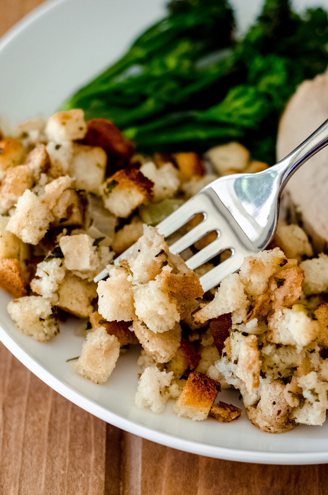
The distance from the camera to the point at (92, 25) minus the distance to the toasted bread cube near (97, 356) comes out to seven centimetres.
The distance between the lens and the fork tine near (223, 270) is twenty-two centimetres.
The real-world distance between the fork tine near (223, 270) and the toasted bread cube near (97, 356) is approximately five centimetres.
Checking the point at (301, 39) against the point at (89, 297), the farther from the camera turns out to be the point at (301, 39).
